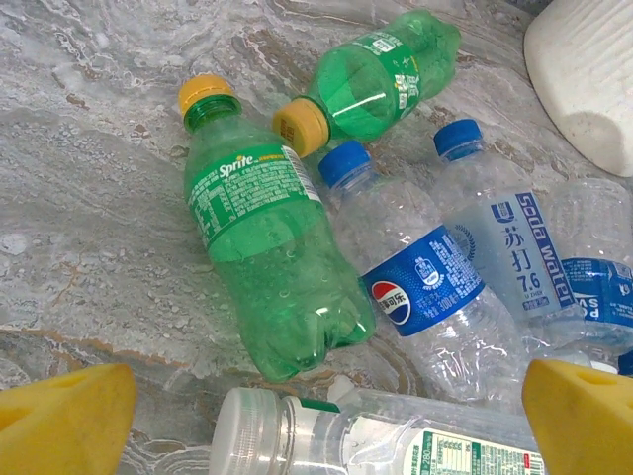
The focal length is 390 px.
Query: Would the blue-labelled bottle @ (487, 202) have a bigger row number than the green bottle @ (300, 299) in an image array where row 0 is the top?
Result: no
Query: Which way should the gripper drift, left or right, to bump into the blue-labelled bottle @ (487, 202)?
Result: right
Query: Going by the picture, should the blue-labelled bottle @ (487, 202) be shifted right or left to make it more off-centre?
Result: right
